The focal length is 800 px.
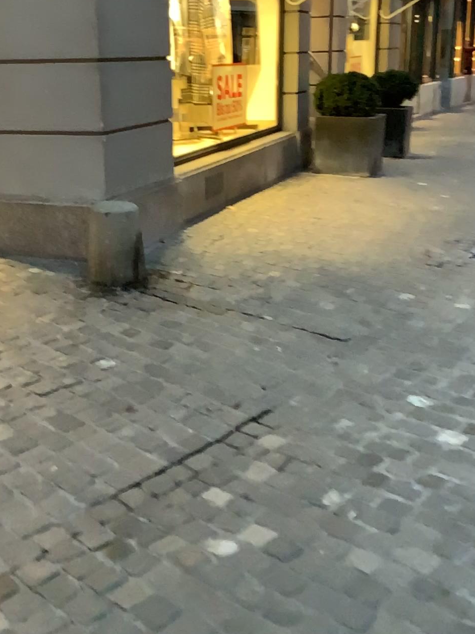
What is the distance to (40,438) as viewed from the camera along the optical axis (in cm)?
275

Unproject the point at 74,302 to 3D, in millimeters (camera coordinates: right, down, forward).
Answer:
(-840, -74, 4086)

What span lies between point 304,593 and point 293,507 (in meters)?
0.41

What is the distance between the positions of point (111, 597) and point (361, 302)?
2.52 metres

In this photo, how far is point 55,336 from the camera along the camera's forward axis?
3.64m

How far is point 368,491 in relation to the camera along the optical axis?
2.46 meters

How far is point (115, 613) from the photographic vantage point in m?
1.92

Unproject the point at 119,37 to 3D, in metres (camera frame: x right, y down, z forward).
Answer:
(-0.68, -1.62, 4.52)

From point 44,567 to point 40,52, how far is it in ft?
10.6

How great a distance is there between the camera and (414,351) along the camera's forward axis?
356cm

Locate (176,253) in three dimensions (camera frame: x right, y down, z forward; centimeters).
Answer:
(-38, -39, 494)

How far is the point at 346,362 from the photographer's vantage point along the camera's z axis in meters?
3.45

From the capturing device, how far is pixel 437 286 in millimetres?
4422

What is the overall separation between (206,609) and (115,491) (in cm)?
63

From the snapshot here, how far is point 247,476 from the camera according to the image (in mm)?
2555

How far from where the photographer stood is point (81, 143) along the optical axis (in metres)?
4.56

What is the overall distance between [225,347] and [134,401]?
66 centimetres
